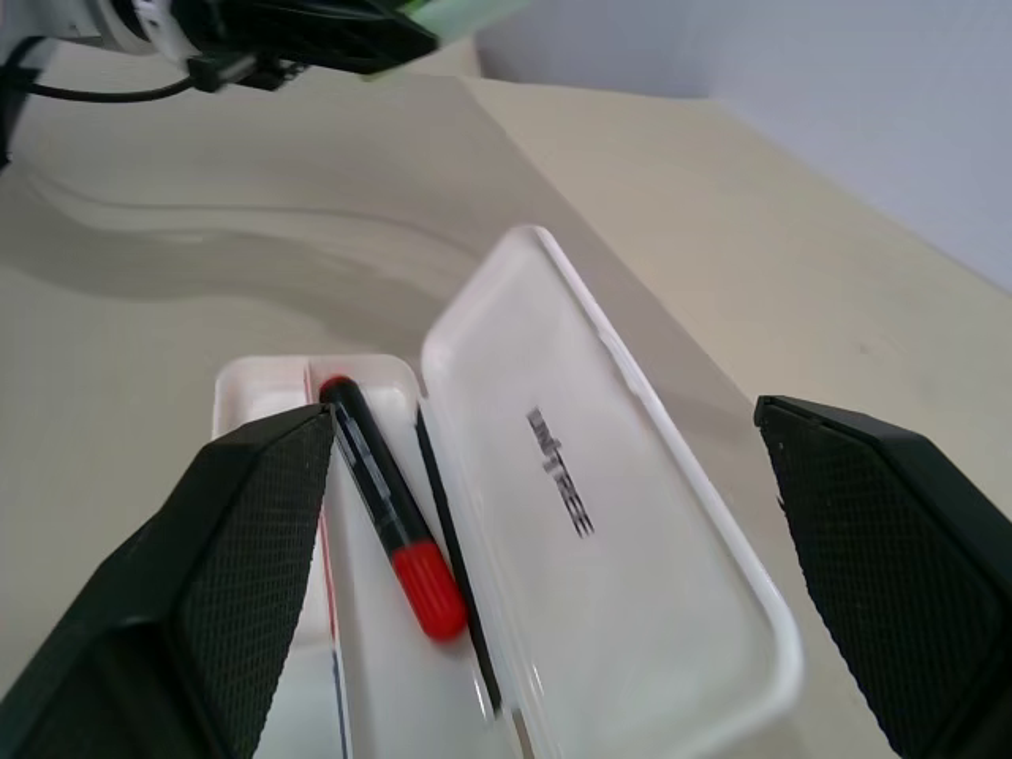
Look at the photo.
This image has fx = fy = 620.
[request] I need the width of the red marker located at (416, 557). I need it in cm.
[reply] 1.8 cm.
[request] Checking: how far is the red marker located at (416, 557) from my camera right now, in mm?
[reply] 231 mm.
